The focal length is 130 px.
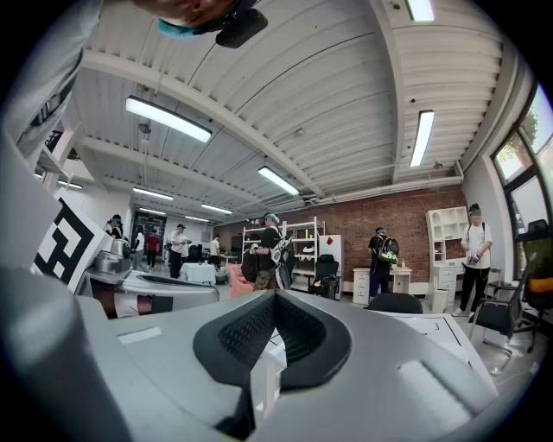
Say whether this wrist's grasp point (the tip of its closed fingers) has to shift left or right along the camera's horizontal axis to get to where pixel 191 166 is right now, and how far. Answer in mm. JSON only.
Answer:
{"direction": "left", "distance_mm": 1913}

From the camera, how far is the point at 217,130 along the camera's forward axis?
168.3 centimetres

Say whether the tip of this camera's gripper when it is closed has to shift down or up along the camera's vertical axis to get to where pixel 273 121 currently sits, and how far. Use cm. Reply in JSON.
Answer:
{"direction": "up", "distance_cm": 153.0}

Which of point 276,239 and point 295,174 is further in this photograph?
point 295,174

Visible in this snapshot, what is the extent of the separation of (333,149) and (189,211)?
5.832 m

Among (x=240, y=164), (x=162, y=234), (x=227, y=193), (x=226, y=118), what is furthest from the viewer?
(x=162, y=234)

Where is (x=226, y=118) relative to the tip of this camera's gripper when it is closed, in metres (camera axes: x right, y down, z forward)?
(-0.614, -1.404, 1.218)

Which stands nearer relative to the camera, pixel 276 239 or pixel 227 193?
pixel 276 239

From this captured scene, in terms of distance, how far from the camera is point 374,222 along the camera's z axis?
2.787 m

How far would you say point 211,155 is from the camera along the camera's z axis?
225.5 cm

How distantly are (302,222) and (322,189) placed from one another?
120.1 centimetres

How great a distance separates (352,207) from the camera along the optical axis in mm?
3215

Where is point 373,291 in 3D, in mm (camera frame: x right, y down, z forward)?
(1757, 1190, 1878)

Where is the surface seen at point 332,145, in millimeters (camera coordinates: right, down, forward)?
(960, -1365, 1927)

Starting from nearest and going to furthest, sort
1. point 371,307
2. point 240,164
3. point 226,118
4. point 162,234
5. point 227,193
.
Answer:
1. point 371,307
2. point 226,118
3. point 240,164
4. point 227,193
5. point 162,234

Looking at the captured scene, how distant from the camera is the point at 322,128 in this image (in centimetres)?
161.1

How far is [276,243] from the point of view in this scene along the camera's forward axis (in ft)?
6.259

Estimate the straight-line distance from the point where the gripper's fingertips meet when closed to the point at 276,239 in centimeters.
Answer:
180.9

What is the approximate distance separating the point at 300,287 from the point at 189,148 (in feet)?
13.474

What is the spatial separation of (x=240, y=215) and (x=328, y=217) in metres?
3.704

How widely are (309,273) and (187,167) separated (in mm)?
3946

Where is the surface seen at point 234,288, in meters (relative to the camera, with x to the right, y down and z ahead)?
(-0.673, 1.035, 1.956)

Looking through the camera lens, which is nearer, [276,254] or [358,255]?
[276,254]

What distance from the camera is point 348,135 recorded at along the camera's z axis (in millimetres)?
1648

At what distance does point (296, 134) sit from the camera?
177.2 cm

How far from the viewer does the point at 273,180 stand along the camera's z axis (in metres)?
2.503

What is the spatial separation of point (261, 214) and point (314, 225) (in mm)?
2525
